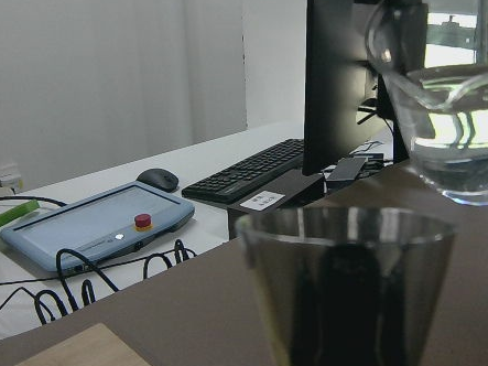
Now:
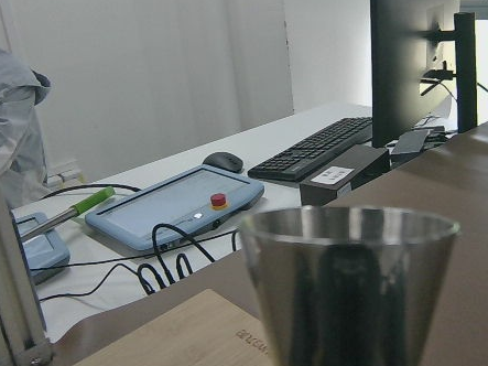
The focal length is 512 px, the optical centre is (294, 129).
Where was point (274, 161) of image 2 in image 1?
[210, 181]
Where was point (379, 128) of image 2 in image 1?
[313, 154]
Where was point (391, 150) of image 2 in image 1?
[327, 176]
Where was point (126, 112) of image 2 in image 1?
[74, 118]
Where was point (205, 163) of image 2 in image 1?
[138, 180]
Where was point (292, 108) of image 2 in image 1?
[245, 124]
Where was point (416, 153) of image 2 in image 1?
[350, 181]
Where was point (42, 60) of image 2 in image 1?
out of view
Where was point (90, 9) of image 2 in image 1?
[43, 10]
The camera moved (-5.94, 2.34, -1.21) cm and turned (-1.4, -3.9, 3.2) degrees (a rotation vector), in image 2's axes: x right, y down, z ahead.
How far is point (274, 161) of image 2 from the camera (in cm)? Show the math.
Match in image 1: (210, 181)
Lens distortion: small
Without the rotation = (210, 181) rotated by (1.4, 3.9, -3.2) degrees = (248, 172)
Shift in x = 248 - 274 = -26 px
Pixels from centre = 248 - 294 = -46 px
Depth = (focal length · move right - pixels from centre · move ahead) / shift = (512 · (-5.94) - (-46) · (-1.21)) / (-26) = (-3041.28 - 55.66) / (-26) = -3096.94 / (-26) = 119.1 cm
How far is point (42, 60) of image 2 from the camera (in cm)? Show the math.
Match in image 1: out of view, so can't triangulate
Depth ≈ 230.7 cm
